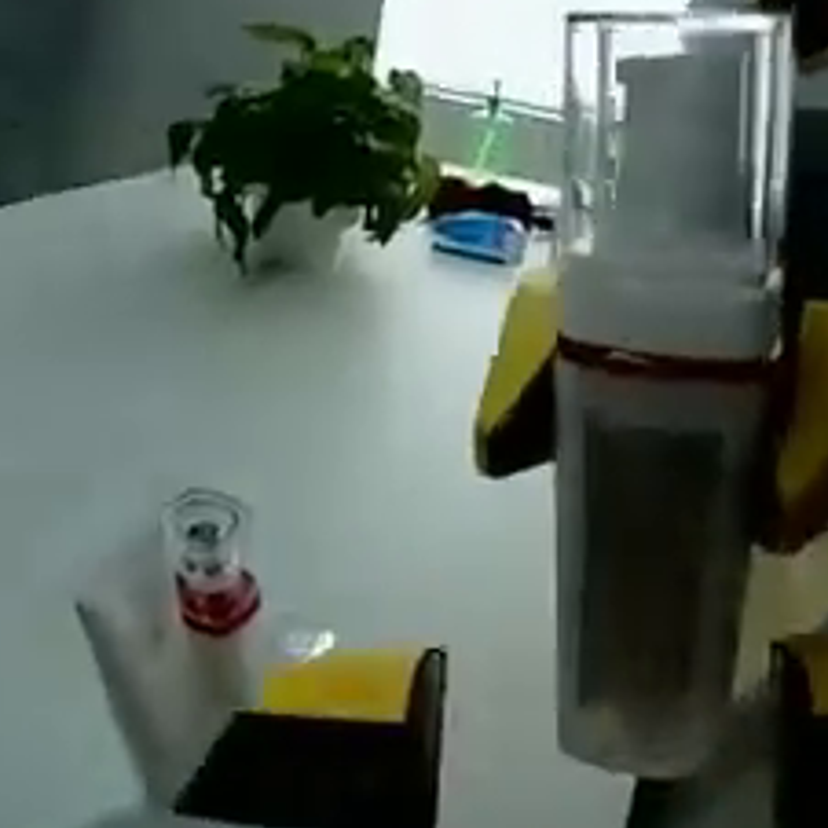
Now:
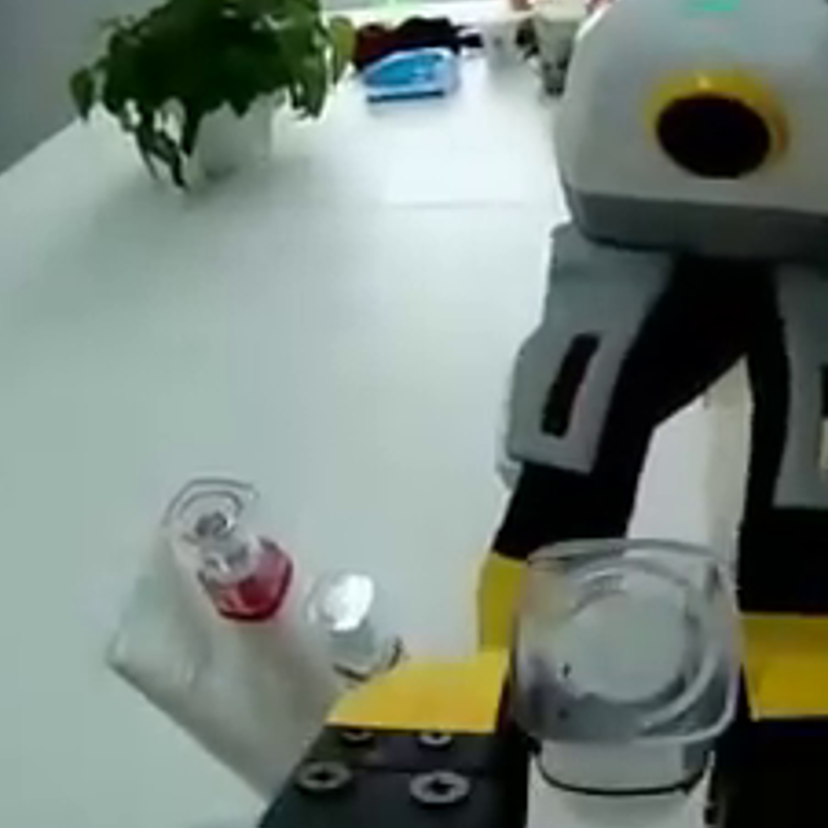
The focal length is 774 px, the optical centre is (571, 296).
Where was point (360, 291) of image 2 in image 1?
[384, 408]
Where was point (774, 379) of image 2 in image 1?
moved
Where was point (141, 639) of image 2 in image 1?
[107, 595]
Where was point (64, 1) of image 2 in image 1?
[176, 56]
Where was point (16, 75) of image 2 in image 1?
[107, 109]
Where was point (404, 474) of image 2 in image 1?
[380, 578]
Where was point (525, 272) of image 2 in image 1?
hidden
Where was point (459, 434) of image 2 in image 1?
[443, 559]
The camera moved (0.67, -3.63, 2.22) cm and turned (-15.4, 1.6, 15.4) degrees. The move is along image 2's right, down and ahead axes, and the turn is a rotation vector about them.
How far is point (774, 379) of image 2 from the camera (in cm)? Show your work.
Same point in image 1: it moved, so can't triangulate
Depth by eye ~ 17.9 cm
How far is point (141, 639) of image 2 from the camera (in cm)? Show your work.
Same point in image 1: (107, 595)
Lens distortion: too large to triangulate
Depth by eye ~ 21.7 cm
